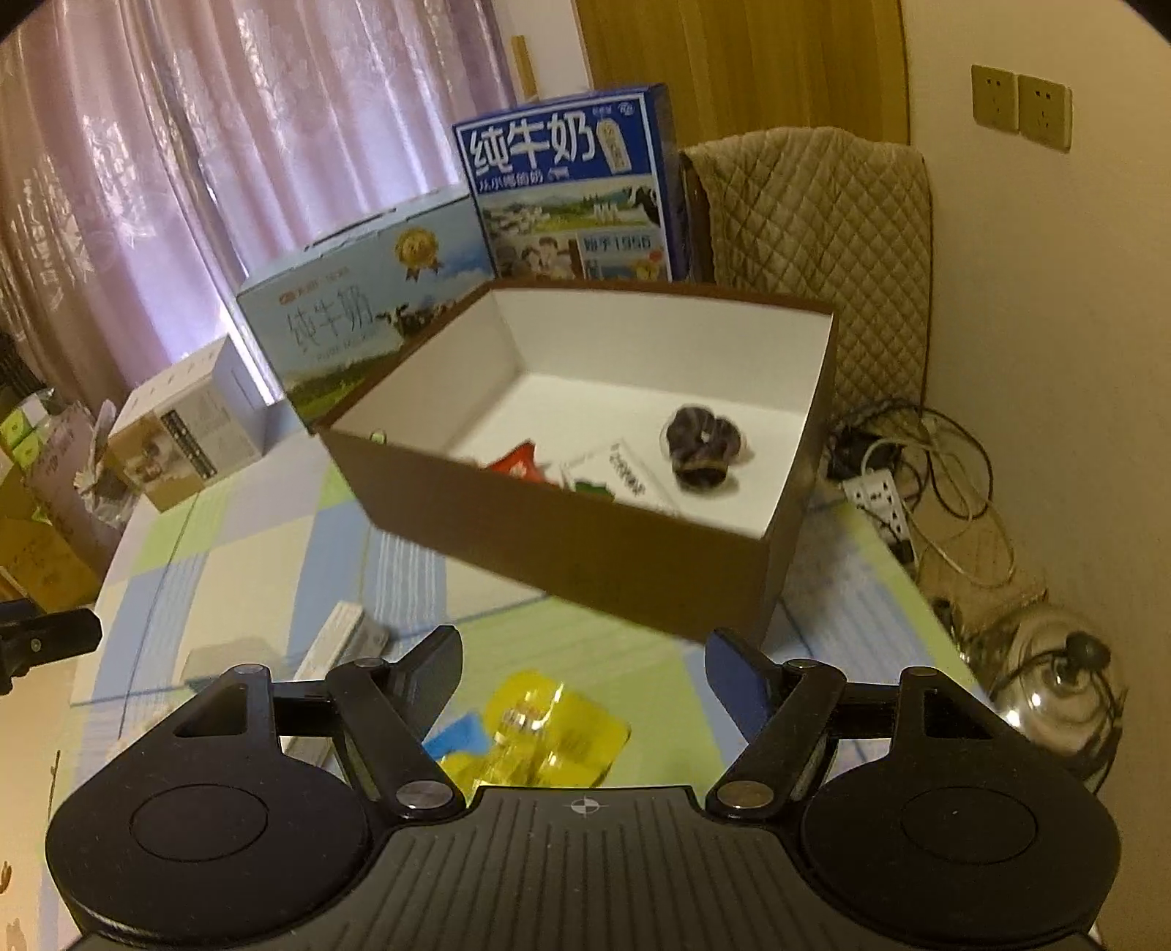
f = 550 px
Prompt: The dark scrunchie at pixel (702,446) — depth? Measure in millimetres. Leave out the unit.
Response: 409

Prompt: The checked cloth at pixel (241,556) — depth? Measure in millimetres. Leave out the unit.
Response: 483

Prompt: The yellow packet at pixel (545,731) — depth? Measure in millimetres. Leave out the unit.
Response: 290

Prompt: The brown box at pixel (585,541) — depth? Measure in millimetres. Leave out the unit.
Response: 306

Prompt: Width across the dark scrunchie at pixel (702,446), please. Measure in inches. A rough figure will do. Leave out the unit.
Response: 2

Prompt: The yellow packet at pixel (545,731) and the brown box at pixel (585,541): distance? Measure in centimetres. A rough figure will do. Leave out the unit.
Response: 11

